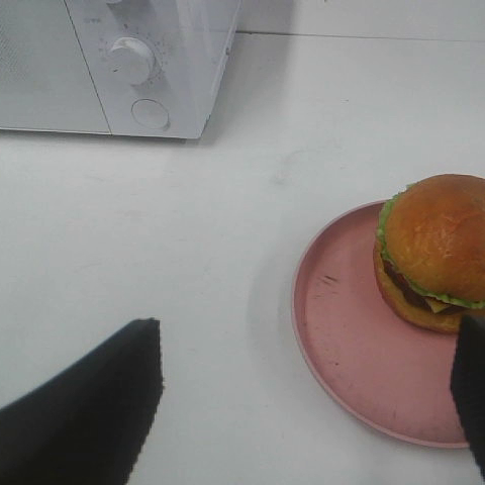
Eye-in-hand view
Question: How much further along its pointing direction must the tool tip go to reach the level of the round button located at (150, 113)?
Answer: 39 centimeters

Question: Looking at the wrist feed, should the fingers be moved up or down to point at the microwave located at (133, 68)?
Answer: Up

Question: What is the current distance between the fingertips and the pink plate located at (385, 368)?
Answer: 26 centimeters

